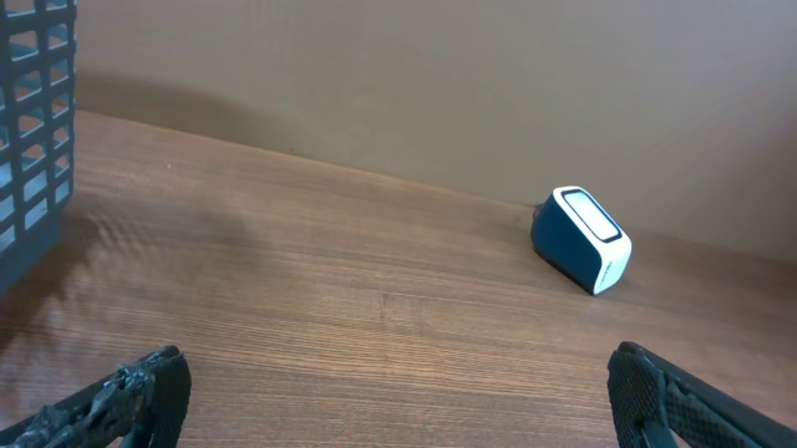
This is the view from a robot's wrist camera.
The white barcode scanner at (582, 243) is roughly 13 centimetres across.
Measured from the camera, the white barcode scanner at (582, 243) is 48 centimetres away.
